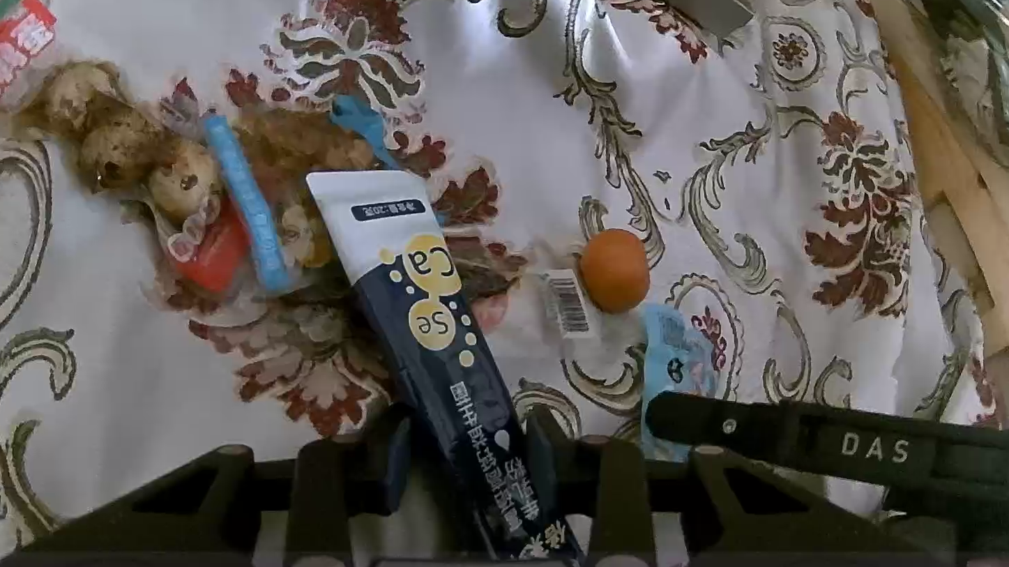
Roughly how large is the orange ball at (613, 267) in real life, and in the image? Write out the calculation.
Real span ≈ 3.7 cm
Edges: (601, 231), (628, 311)
Span in the image = √((628 - 601)² + (311 - 231)²) = 84 px
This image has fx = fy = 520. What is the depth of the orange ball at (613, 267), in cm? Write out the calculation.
Distance from the camera = focal length × real span / span in the image = 520 × 3.7 / 84 = 22.9 cm
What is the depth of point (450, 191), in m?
0.229
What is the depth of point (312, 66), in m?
0.198
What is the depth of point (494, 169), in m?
0.240
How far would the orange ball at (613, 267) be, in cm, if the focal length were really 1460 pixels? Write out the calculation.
Distance from the camera = focal length × real span / span in the image = 1460 × 3.7 / 84 = 64.3 cm
